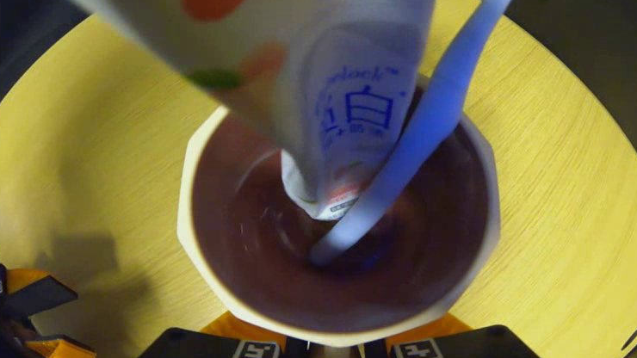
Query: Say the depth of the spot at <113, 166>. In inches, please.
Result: 8.0 in
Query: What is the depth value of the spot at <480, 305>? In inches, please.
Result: 6.0 in
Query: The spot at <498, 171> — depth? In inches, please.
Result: 6.7 in
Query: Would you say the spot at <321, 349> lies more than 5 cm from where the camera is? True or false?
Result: true
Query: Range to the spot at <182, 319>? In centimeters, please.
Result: 16.5 cm
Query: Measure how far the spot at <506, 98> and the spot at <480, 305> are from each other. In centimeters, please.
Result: 18.5 cm
